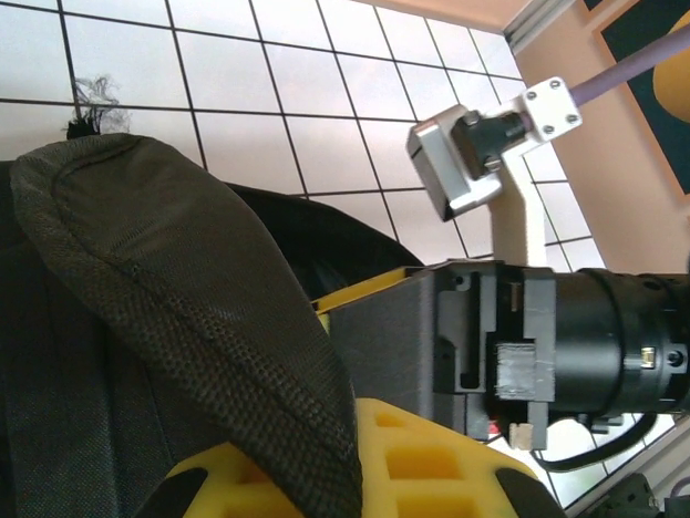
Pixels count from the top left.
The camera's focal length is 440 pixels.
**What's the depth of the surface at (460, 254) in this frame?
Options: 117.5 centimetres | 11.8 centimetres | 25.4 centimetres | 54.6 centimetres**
54.6 centimetres

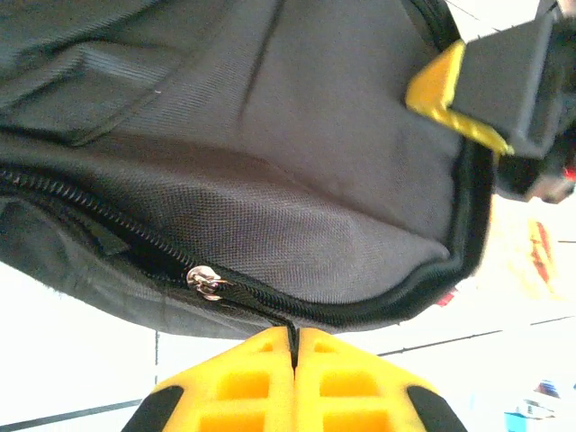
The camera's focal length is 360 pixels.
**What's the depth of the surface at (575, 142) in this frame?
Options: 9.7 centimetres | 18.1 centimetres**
18.1 centimetres

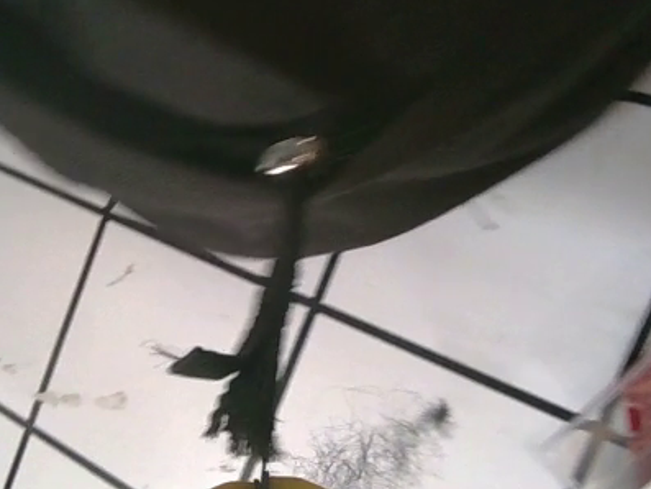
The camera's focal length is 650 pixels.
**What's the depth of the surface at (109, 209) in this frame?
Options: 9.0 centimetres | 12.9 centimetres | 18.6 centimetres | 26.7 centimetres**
26.7 centimetres

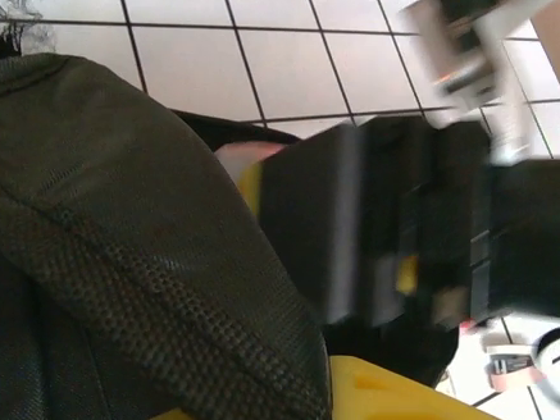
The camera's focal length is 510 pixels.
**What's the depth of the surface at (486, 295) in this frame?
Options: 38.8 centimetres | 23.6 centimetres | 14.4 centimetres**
14.4 centimetres

